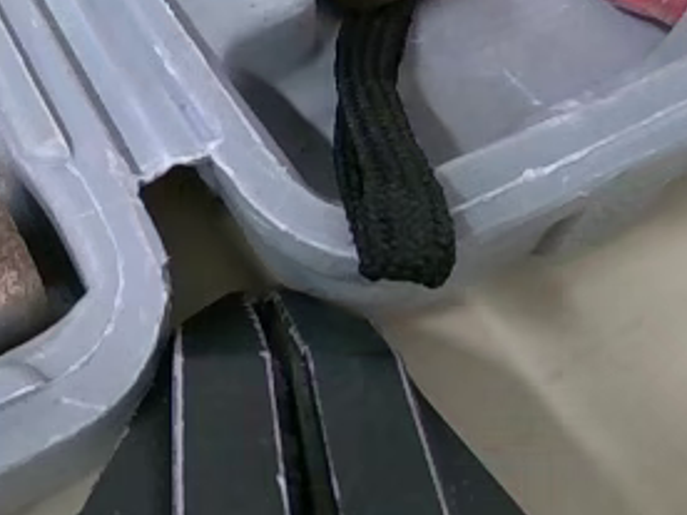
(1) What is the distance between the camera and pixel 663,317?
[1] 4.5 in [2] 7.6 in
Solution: [1]
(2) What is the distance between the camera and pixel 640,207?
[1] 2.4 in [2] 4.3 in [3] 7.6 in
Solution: [2]
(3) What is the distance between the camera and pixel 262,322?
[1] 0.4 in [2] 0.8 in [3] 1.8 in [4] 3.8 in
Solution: [4]
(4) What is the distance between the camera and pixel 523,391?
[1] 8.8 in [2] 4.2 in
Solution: [2]
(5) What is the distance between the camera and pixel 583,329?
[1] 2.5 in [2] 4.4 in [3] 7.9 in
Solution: [2]
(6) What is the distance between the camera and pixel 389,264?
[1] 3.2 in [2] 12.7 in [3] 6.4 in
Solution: [1]
